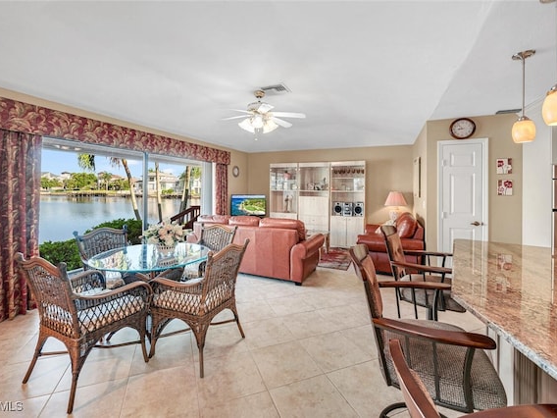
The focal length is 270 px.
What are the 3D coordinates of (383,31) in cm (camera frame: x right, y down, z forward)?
(76, -129, 197)

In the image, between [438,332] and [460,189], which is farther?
[460,189]

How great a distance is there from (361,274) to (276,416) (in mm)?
1071

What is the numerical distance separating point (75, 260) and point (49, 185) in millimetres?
1099

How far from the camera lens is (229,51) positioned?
7.29 ft

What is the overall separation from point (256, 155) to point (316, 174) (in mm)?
1747

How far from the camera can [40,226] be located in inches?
126

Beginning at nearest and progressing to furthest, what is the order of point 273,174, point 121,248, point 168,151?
point 121,248 < point 168,151 < point 273,174

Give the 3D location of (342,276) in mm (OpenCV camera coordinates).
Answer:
(1011, 1067, 4268)

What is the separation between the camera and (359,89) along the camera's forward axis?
121 inches

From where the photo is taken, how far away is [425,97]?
321 cm

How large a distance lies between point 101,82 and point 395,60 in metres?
2.91

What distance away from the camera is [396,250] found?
2.32 meters

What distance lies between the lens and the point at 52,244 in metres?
3.46

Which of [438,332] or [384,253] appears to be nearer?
[438,332]

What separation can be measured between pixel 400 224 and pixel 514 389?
3528mm

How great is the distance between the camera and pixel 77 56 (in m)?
2.24

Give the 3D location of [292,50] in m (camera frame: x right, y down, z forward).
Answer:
(0.11, -1.32, 2.23)

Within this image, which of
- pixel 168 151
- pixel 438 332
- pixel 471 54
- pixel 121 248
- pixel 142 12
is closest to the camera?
pixel 438 332

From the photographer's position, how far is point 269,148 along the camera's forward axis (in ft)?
22.3

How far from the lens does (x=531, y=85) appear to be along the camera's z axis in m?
2.92

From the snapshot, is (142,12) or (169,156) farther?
(169,156)

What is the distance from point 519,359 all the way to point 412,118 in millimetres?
3666
